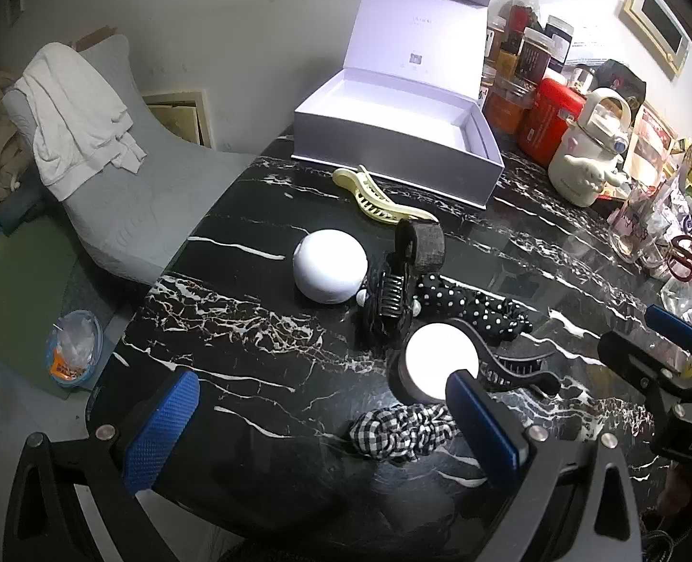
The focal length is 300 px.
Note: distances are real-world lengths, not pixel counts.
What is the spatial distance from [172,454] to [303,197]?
0.784ft

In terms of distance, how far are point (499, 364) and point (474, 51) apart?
19.08 inches

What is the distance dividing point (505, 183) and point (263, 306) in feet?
1.136

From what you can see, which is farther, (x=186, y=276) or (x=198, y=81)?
(x=198, y=81)

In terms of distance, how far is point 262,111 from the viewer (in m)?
0.714

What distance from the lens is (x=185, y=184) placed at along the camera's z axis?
26.36 inches

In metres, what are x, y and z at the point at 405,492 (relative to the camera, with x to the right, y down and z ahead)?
(0.038, 0.125, 0.139)

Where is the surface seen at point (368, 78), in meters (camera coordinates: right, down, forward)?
(0.042, -0.327, 0.394)

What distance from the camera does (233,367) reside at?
6.75 inches

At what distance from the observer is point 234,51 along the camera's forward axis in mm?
568

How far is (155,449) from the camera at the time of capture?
0.215ft

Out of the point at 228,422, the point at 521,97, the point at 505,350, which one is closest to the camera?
the point at 228,422

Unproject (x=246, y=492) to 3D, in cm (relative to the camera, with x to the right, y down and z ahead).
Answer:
(-5.4, 12.1, 12.9)

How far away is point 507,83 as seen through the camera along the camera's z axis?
0.373 meters

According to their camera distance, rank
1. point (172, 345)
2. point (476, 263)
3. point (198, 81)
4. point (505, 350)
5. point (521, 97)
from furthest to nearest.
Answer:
point (198, 81)
point (521, 97)
point (476, 263)
point (505, 350)
point (172, 345)

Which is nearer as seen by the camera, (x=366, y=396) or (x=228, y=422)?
(x=228, y=422)

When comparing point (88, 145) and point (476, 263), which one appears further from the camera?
point (88, 145)

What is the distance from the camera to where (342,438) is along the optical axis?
0.156 m

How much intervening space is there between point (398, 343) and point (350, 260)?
0.212 feet

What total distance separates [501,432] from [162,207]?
2.543 ft

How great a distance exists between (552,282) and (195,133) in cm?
100.2

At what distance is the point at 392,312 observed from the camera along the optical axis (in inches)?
7.13

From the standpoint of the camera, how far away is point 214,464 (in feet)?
0.442
